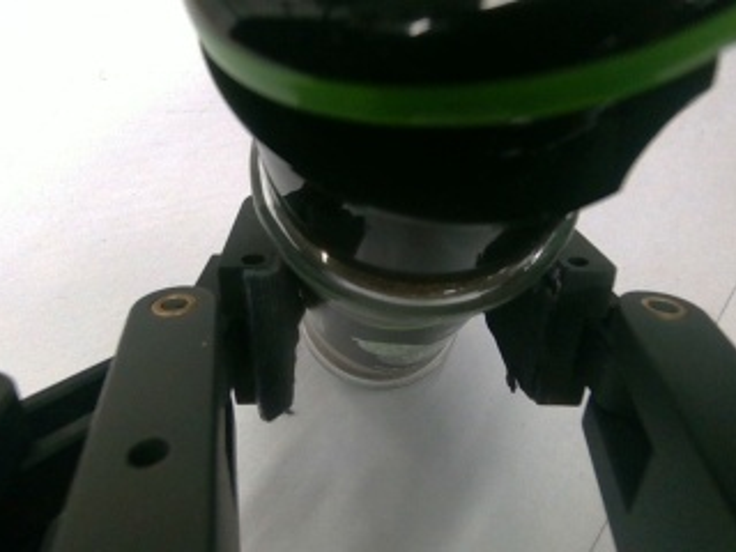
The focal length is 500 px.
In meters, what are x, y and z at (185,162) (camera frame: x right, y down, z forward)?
(-0.055, -0.035, 0.150)

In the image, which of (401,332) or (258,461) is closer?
(401,332)

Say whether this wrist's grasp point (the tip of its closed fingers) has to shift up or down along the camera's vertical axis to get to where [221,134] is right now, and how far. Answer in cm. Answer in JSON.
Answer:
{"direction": "up", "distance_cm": 3.9}

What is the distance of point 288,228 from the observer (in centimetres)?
5.4

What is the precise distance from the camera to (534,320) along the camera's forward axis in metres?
0.07

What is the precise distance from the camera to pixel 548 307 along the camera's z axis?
6.3cm

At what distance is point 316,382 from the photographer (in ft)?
0.42

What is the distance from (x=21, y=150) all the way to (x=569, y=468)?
0.18 meters

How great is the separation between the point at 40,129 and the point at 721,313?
0.21 meters

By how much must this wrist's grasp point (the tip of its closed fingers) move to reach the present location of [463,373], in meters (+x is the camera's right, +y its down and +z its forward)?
(0.022, 0.030, 0.024)

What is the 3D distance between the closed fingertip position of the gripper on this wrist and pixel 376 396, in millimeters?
41

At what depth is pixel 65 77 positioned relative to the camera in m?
0.16

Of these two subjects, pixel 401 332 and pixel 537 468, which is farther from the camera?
pixel 537 468

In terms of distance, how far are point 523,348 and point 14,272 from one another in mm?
138

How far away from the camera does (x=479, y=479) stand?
123mm

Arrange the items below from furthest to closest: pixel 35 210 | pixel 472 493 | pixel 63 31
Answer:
pixel 63 31
pixel 35 210
pixel 472 493

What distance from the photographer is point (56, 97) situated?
15.6 centimetres

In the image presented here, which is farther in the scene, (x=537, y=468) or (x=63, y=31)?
(x=63, y=31)

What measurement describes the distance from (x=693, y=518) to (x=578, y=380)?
0.03 m

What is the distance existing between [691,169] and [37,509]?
17.9cm

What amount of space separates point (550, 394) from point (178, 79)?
0.493ft

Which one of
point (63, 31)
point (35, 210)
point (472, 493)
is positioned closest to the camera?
point (472, 493)

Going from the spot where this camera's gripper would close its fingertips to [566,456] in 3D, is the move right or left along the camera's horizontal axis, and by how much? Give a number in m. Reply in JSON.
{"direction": "right", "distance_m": 0.047}

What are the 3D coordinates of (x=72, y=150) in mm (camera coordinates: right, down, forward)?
(-90, -38, 150)

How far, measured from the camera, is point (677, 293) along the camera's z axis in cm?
14.1

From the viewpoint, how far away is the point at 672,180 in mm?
154

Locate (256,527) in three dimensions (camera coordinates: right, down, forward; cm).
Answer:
(-2.6, 6.0, 11.7)
